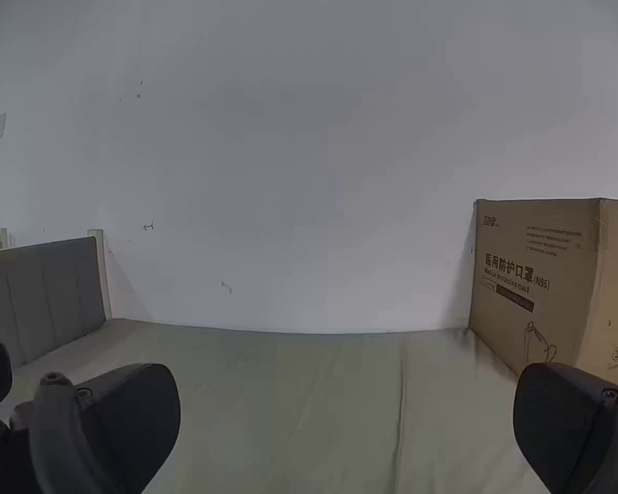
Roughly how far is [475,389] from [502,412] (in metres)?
0.12

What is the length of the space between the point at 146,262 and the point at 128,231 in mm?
150

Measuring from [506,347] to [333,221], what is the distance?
705 millimetres

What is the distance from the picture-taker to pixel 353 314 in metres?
1.07

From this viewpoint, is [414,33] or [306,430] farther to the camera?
[414,33]

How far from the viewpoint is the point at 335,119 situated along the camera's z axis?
98.6 centimetres

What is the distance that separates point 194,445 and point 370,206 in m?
0.87

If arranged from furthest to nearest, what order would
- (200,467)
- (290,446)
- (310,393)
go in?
(310,393)
(290,446)
(200,467)

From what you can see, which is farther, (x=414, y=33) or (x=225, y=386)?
(x=414, y=33)

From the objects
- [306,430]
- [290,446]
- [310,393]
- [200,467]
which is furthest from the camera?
[310,393]

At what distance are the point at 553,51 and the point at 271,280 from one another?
157.6 cm

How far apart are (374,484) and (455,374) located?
44.4 cm

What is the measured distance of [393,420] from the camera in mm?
571

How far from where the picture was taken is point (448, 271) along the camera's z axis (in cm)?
102.8

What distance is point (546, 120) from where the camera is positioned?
89.4cm

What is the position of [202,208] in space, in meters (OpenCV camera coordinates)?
(-0.397, -0.139, 1.068)

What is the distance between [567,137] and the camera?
2.922 feet

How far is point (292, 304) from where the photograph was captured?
1.09 metres

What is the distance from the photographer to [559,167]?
0.92m

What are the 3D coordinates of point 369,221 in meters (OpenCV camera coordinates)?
(0.210, -0.089, 1.027)

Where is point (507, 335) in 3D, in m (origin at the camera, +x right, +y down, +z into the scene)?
(0.584, 0.277, 0.746)

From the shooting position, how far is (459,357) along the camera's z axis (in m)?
0.81

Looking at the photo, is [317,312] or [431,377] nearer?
[431,377]
